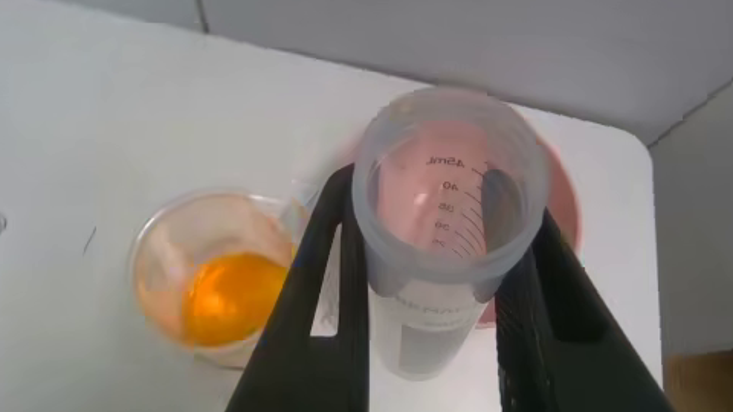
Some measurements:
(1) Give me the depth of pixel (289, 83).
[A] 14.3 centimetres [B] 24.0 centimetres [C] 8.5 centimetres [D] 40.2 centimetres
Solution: [D]
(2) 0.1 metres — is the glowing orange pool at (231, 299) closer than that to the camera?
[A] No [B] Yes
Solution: [A]
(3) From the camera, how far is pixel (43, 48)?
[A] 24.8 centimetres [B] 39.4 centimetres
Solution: [B]
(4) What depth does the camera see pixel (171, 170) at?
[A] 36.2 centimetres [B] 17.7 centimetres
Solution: [A]
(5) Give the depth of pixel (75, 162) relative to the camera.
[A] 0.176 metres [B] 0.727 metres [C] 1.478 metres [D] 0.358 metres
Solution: [D]
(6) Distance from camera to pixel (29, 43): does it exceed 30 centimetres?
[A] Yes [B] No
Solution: [A]
